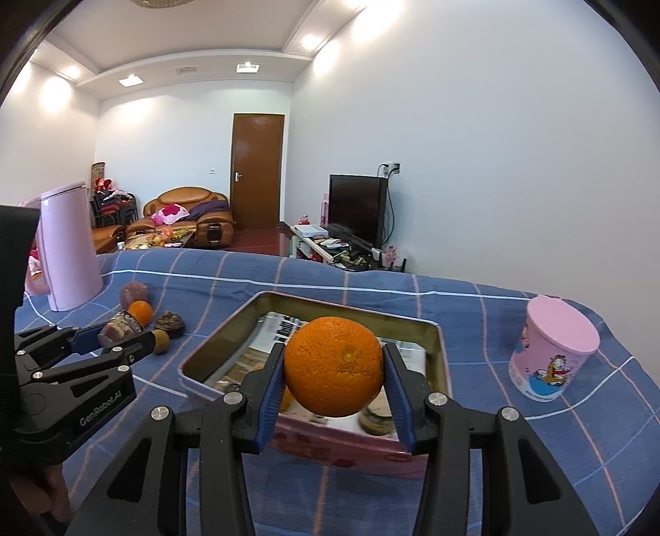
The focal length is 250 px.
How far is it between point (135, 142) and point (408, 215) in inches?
174.68

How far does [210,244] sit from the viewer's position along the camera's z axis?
3.052 meters

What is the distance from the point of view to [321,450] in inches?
5.50

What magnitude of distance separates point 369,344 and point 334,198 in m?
2.052

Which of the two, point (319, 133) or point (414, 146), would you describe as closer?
point (414, 146)

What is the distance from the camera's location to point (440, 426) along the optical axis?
61 millimetres

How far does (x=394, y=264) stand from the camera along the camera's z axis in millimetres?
1371

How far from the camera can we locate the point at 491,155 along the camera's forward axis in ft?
2.850

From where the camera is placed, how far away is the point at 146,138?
2.846 m

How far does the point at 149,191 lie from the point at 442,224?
14.204 ft

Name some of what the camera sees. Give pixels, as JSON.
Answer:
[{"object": "tin", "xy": [437, 350]}, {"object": "pink cartoon cup", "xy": [551, 350]}]

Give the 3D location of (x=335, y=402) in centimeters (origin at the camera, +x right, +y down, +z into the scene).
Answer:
(0.1, 4.7, 9.3)

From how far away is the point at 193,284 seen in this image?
12.85 inches

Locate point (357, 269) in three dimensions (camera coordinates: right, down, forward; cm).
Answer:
(14.0, -8.1, 143.7)

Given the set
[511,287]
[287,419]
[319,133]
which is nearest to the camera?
[287,419]

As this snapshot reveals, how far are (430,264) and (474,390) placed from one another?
122.2cm

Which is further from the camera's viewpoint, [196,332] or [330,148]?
[330,148]

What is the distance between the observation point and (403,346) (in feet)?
0.888
